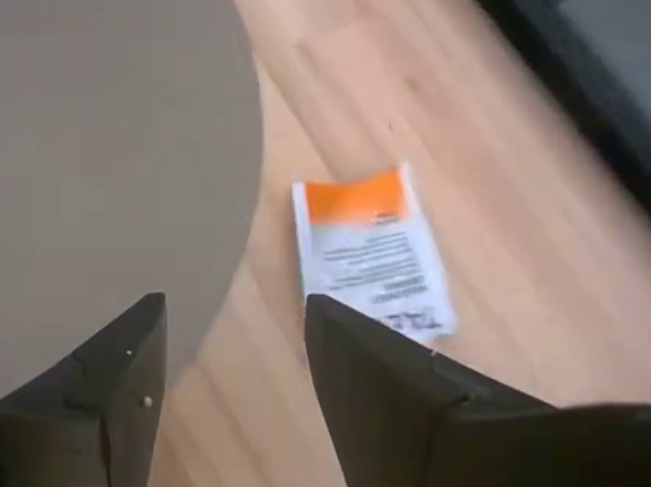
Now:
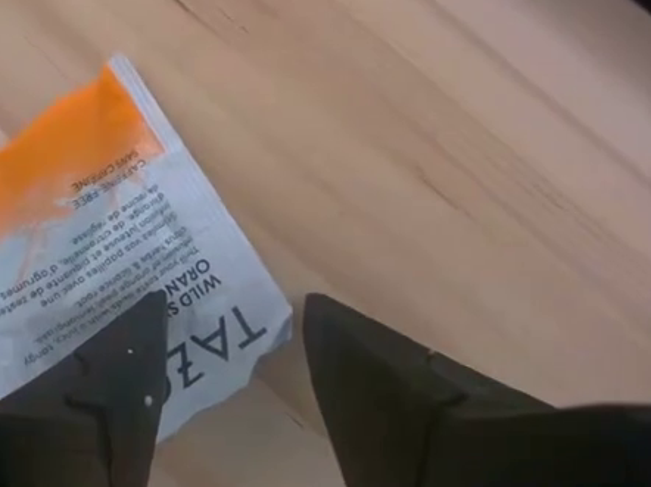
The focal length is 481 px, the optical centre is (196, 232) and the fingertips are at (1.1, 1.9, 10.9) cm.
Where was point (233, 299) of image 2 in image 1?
[431, 301]
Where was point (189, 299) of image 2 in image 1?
[408, 293]
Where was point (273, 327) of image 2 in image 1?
[445, 324]
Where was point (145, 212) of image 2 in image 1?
[397, 242]
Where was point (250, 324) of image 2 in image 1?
[435, 318]
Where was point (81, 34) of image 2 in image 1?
[382, 146]
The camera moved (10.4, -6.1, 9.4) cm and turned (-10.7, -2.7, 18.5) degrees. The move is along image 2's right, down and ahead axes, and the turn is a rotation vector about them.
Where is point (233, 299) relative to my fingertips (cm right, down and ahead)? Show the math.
In image 1: (431, 301)
Lens distortion: small
With the camera's turn undone = (431, 301) rotated by (10.7, 2.7, -18.5) degrees = (456, 129)
Shift in x = 456 - 233 = 223 px
Pixels from centre = 456 - 196 = 260 px
Depth = (focal length * move right - pixels from centre * move ahead) / shift = (481 * 10.4 - 260 * 9.4) / 223 = (5002.4 - 2444) / 223 = 2558.4 / 223 = 11.5 cm
Right of the camera = (x - centre x) * depth / focal length = (233 - 196) * 11.5 / 481 = 0.9 cm
Down from the camera = (y - centre y) * depth / focal length = (299 - 232) * 11.5 / 481 = 1.6 cm
From the fingertips = (right, down, depth) - fingertips = (0.9, 1.6, 11.5) - (1.1, 1.9, 10.9) = (-0.2, -0.3, 0.6) cm
Between the fingers? maybe
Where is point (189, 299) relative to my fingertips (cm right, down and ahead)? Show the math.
In image 1: (408, 293)
Lens distortion: small
With the camera's turn undone = (408, 293) rotated by (10.7, 2.7, -18.5) degrees = (431, 128)
Shift in x = 431 - 189 = 242 px
Pixels from centre = 431 - 196 = 235 px
Depth = (focal length * move right - pixels from centre * move ahead) / shift = (481 * 10.4 - 235 * 9.4) / 242 = (5002.4 - 2209) / 242 = 2793.4 / 242 = 11.5 cm
Right of the camera = (x - centre x) * depth / focal length = (189 - 196) * 11.5 / 481 = -0.2 cm
Down from the camera = (y - centre y) * depth / focal length = (299 - 232) * 11.5 / 481 = 1.6 cm
From the fingertips = (right, down, depth) - fingertips = (-0.2, 1.6, 11.5) - (1.1, 1.9, 10.9) = (-1.3, -0.3, 0.6) cm
Between the fingers? maybe
